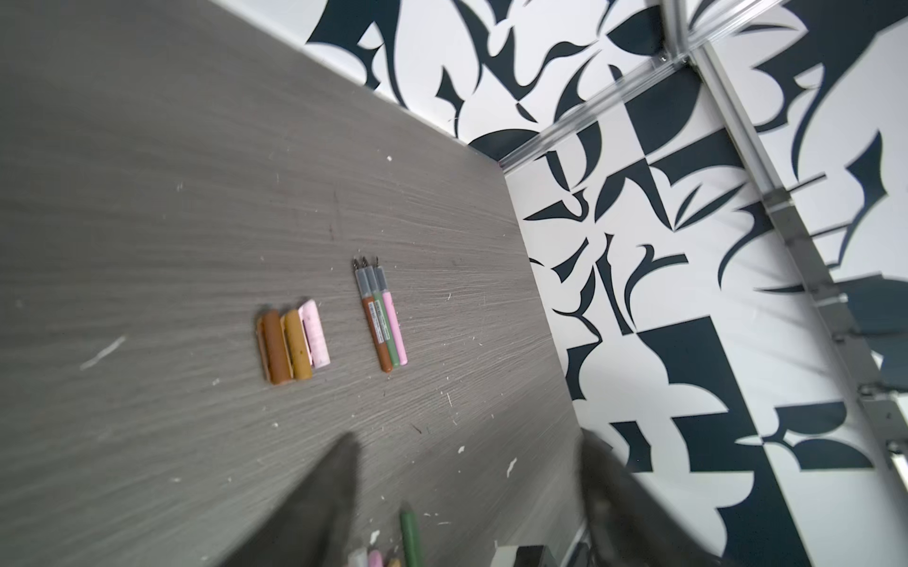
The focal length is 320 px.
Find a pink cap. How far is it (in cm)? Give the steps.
Location: (310, 317)
Opposite edges: (305, 302), (322, 366)
Size in pixels = sqrt((322 - 305)**2 + (366 - 302)**2) = 66 px
True size ~ 5.7 cm
Distance from the camera = focal length * true size / size in pixels = 320 * 5.7 / 66 = 27.6 cm
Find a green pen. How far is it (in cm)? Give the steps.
Location: (370, 272)
Opposite edges: (367, 262), (396, 367)
Size in pixels = sqrt((396 - 367)**2 + (367 - 262)**2) = 109 px
True size ~ 11.7 cm
Distance from the camera = focal length * true size / size in pixels = 320 * 11.7 / 109 = 34.3 cm
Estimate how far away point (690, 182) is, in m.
0.63
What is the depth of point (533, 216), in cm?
82.9
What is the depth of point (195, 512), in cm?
20.5
